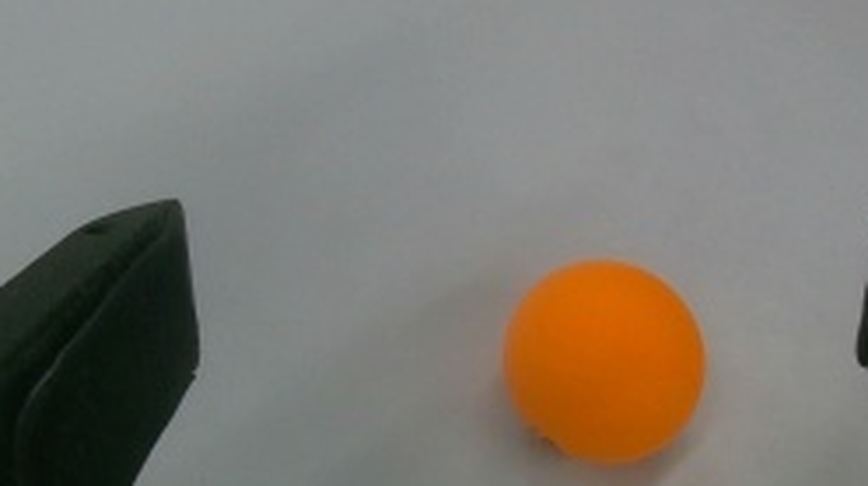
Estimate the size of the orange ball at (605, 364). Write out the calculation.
Real size: about 3.8 cm
Endpoints: (605, 263), (605, 463)
Size in the image = 463 - 263 = 200 px
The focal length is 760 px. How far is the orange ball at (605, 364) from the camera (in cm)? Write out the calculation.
Distance = focal length * real size / size in the image = 760 * 3.8 / 200 = 14.4 cm
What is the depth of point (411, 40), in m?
0.231
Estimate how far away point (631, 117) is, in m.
0.222
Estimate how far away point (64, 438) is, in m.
0.067
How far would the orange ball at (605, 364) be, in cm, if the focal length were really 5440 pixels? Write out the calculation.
Distance = focal length * real size / size in the image = 5440 * 3.8 / 200 = 103.4 cm
